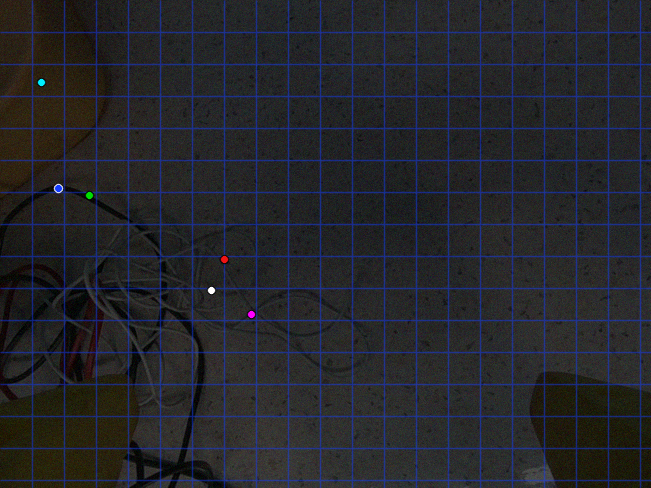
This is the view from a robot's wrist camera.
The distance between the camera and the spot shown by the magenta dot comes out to 215mm.
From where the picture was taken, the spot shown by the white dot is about 228mm away.
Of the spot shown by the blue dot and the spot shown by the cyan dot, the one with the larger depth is the spot shown by the blue dot.
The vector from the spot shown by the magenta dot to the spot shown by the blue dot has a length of 144mm.
